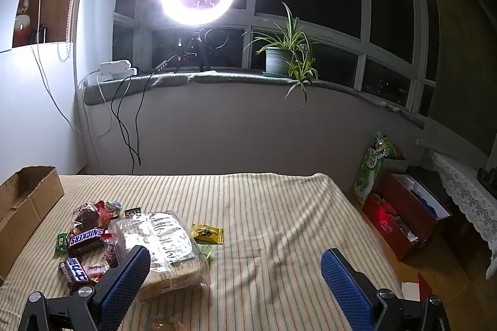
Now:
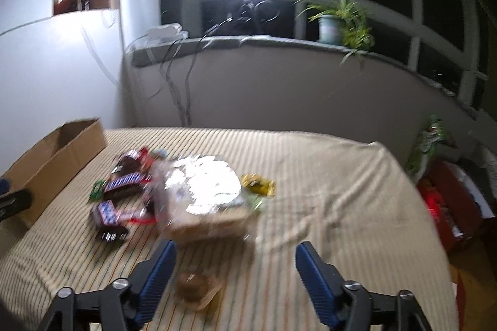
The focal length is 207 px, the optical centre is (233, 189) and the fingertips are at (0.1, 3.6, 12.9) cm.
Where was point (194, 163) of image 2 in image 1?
[149, 220]
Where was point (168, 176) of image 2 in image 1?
[127, 234]
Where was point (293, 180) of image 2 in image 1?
[240, 225]
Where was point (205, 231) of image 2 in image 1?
[166, 286]
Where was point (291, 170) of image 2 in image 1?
[238, 214]
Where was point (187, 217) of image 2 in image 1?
[150, 275]
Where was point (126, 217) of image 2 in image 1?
[94, 272]
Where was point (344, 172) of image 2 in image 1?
[288, 210]
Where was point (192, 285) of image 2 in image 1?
out of view
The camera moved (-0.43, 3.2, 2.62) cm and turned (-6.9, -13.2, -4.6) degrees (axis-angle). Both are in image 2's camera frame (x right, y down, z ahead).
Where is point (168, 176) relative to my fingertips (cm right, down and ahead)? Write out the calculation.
Match in image 1: (127, 234)
Lens distortion: too large to triangulate
Depth ≈ 20.9 cm
Right of the camera ≈ -6.7 cm
Down from the camera ≈ -1.4 cm
Offset = (right, down, depth) − fingertips = (-6.7, -1.4, 20.9) − (0.1, 3.6, 12.9) = (-6.8, -5.0, 8.0) cm
Is that point where the fingertips would close? no
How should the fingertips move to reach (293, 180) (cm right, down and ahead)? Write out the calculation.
Match in image 1: (240, 225)
Lens distortion: small
Corrected for the turn = (240, 225) rotated by (6.9, 13.2, 4.6) degrees = (287, 203)
Parallax in y = 203 − 180 = 23 px
Pixels from centre = 203 − 189 = 14 px
Depth = (focal length × move down − pixels from centre × move ahead) / parallax = (207 × 3.2 − 14 × 2.62) / 23 = (662.4 − 36.68) / 23 = 625.72 / 23 = 27.2 cm
Right of the camera ≈ 8.2 cm
Down from the camera ≈ -1.2 cm
Offset = (right, down, depth) − fingertips = (8.2, -1.2, 27.2) − (0.1, 3.6, 12.9) = (8.1, -4.8, 14.3) cm
Is that point where the fingertips would close? no
